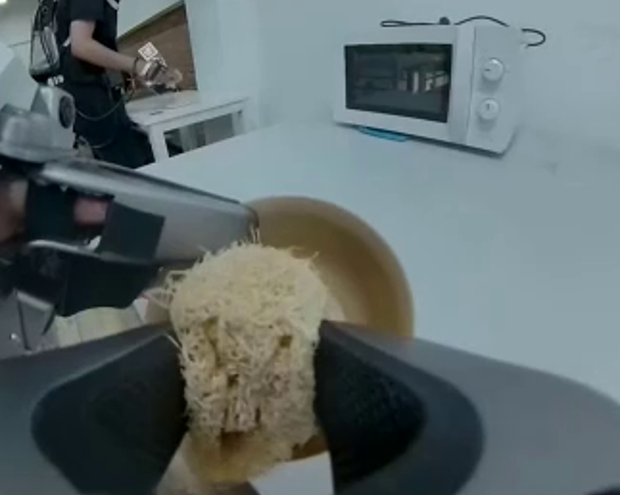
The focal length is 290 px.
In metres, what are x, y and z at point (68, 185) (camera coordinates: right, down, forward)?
(-0.087, -0.019, 0.081)

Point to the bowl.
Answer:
(371,256)

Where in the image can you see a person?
(96, 45)

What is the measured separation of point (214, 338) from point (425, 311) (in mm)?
228

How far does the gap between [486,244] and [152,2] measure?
8.784ft

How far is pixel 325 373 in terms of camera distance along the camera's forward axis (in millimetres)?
96

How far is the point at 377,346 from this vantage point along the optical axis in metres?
0.081

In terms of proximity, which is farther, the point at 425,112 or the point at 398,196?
the point at 425,112

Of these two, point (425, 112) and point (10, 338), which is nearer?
point (10, 338)

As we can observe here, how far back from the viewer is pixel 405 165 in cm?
52.6

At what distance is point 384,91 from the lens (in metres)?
0.609

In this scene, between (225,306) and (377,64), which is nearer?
(225,306)

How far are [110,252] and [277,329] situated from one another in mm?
72

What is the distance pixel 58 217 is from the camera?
0.087 m

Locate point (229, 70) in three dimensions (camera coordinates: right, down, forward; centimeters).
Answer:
(-41.3, -95.1, 132.5)

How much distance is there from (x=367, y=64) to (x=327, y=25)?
2.245ft

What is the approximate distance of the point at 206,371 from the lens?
0.089 metres

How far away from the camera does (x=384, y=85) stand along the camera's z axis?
23.61 inches

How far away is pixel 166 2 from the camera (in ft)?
4.807
